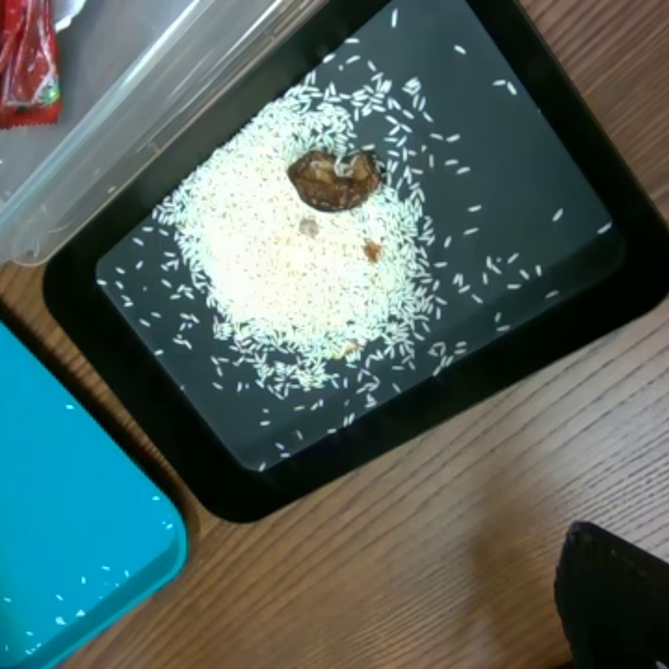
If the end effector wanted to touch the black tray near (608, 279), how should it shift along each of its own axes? right: 16.4 centimetres, then down: 2.6 centimetres, then forward: 20.3 centimetres
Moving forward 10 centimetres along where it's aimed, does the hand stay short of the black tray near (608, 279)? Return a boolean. true
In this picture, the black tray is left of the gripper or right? right
